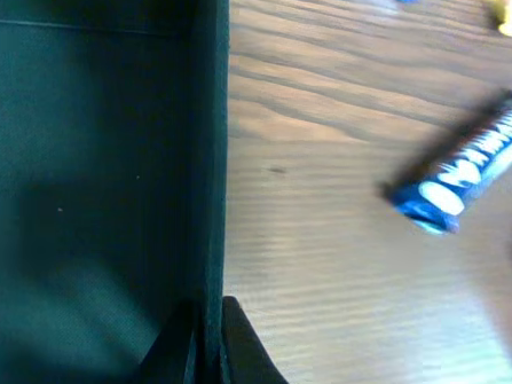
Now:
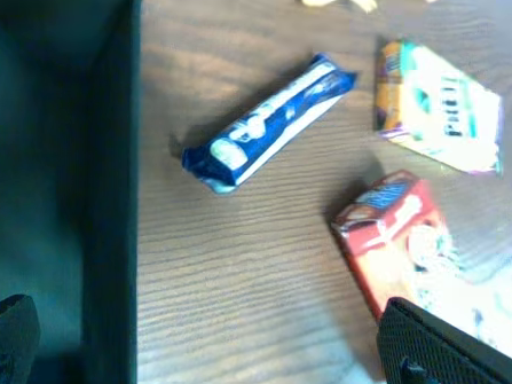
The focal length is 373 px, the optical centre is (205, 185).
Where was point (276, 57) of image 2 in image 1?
[470, 93]
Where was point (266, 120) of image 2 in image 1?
[480, 166]
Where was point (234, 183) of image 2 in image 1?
[447, 227]
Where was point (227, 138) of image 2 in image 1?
[437, 180]
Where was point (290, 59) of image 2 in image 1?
[483, 93]
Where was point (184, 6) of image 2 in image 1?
[387, 46]
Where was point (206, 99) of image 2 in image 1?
[406, 138]
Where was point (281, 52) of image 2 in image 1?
[475, 87]
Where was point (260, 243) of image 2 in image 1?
[453, 284]
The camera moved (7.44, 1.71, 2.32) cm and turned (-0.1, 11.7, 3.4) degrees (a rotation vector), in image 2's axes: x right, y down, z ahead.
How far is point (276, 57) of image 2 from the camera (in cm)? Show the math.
Same point in image 1: (470, 93)
Lens distortion: small
Without the rotation = (470, 93) rotated by (0.1, -11.7, -3.4) degrees = (364, 91)
Parallax in x = 364 - 276 = 88 px
Pixels from centre = 364 - 205 = 159 px
Depth = (focal length * move right - pixels from centre * move ahead) / parallax = (373 * 7.44 - 159 * 2.32) / 88 = (2775.12 - 368.88) / 88 = 2406.24 / 88 = 27.3 cm
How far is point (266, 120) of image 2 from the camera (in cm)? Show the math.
Same point in image 1: (480, 166)
Lens distortion: small
Without the rotation = (480, 166) rotated by (0.1, -11.7, -3.4) degrees = (375, 155)
Parallax in x = 375 - 266 = 109 px
Pixels from centre = 375 - 205 = 170 px
Depth = (focal length * move right - pixels from centre * move ahead) / parallax = (373 * 7.44 - 170 * 2.32) / 109 = (2775.12 - 394.4) / 109 = 2380.72 / 109 = 21.8 cm
